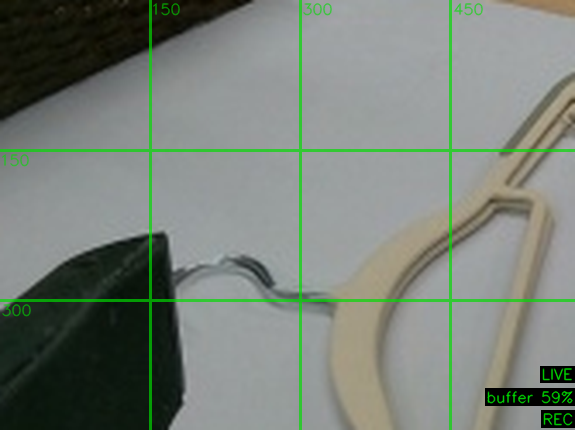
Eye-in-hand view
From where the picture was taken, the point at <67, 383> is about 8 centimetres away.
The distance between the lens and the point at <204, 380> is 29 centimetres.
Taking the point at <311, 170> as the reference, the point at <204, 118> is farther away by 6 centimetres.
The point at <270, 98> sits 45 centimetres from the camera.
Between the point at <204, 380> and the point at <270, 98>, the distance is 21 centimetres.
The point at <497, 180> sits 33 centimetres from the camera.
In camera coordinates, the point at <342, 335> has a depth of 29 centimetres.
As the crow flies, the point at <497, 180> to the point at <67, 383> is 29 centimetres.
